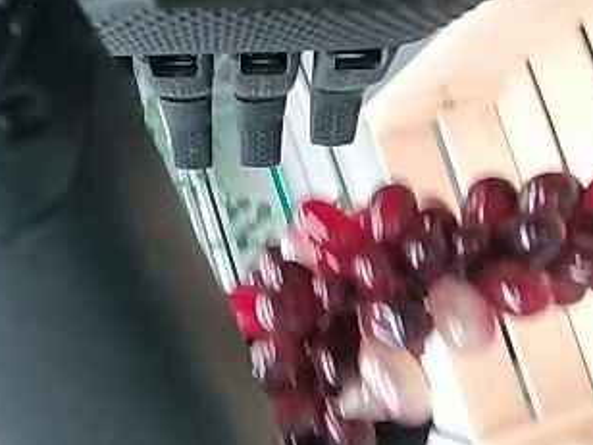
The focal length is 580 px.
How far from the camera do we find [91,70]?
0.190 feet

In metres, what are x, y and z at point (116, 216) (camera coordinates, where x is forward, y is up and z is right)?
(0.062, 0.001, -0.020)

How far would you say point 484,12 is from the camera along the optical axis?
1.307 ft

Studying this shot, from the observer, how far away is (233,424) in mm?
80

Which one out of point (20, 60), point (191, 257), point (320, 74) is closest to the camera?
point (20, 60)

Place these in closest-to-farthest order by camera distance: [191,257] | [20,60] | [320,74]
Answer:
[20,60], [191,257], [320,74]

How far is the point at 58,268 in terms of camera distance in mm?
59

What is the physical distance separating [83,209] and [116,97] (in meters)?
0.013

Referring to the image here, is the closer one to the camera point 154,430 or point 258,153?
point 154,430

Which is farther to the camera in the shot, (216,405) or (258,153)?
(258,153)

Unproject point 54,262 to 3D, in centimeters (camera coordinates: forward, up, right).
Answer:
(5.8, -0.4, -2.6)

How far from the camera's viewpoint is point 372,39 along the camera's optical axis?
90 millimetres

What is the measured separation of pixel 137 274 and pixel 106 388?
0.014m

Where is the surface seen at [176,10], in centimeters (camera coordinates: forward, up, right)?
(7.2, 2.7, -1.5)

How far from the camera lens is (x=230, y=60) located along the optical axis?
15.7 centimetres

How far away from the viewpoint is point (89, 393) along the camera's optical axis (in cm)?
6.5

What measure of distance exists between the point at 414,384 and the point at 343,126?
9.5 centimetres

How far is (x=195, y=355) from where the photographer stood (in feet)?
0.239

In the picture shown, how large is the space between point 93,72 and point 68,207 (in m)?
0.014

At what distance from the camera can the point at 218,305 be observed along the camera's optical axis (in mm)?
77

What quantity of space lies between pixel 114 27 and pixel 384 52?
0.071 metres
